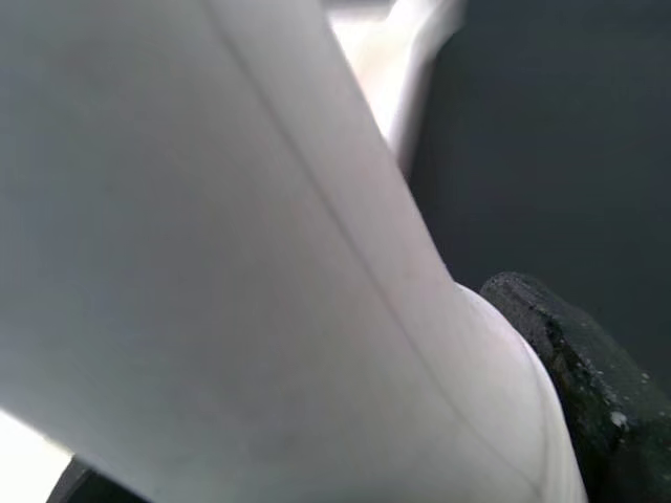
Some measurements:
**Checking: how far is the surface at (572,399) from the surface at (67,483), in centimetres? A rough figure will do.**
7 cm

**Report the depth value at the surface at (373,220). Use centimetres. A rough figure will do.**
5 cm

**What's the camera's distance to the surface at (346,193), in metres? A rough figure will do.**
0.05 m

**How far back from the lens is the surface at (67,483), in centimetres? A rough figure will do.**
6 cm

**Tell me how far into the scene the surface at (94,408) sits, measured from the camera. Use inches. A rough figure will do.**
2 in

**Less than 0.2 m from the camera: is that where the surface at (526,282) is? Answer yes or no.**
yes

